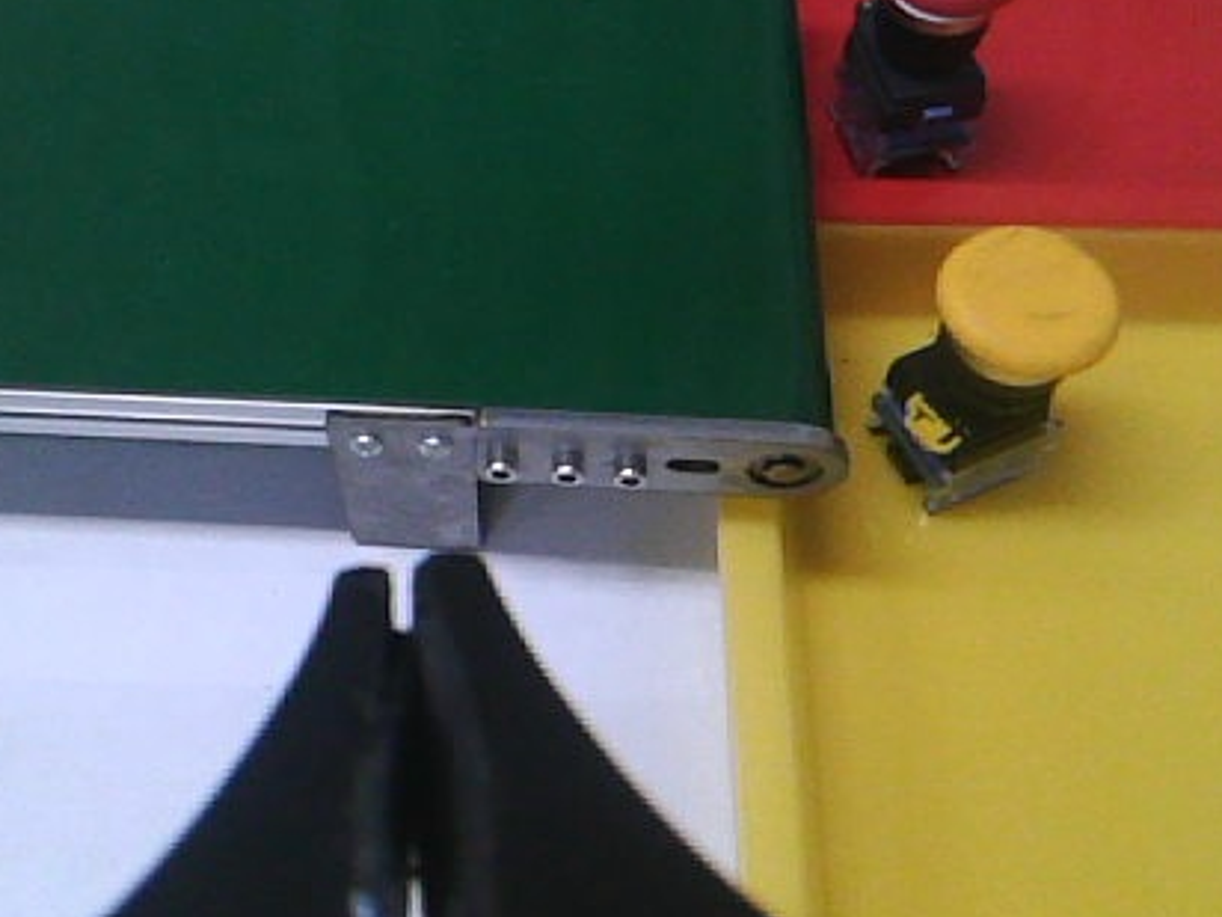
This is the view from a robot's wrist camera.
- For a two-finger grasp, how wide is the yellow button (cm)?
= 3.5
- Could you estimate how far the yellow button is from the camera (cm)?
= 31.8
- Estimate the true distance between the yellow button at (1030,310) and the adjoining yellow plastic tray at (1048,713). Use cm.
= 10.0
